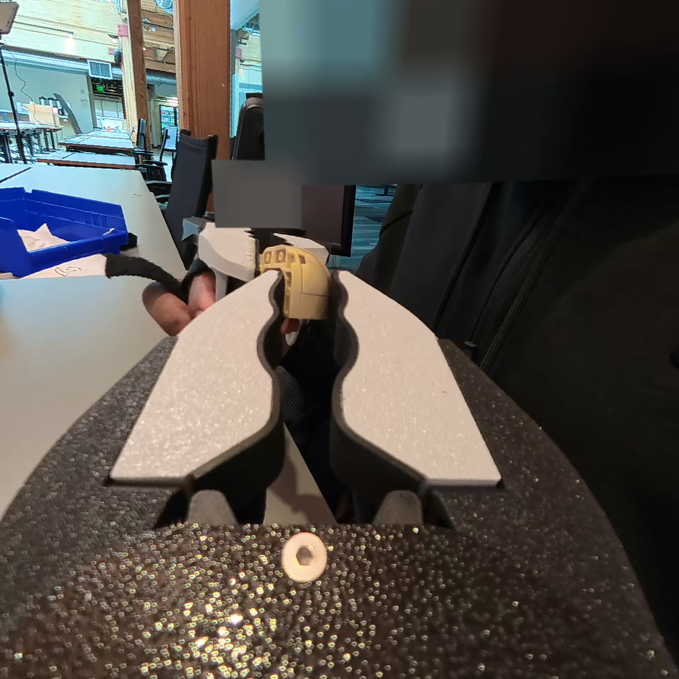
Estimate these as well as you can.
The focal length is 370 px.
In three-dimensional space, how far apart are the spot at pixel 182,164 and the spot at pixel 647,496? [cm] 109.5 centimeters
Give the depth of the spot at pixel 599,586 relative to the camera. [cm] 5.6 centimeters
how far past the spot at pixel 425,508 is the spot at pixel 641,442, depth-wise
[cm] 9.7 centimeters
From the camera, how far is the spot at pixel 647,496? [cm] 16.1 centimeters
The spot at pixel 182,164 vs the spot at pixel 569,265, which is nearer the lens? the spot at pixel 569,265
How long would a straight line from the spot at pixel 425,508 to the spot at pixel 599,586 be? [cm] 2.4 centimeters
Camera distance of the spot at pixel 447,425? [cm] 7.6 centimeters
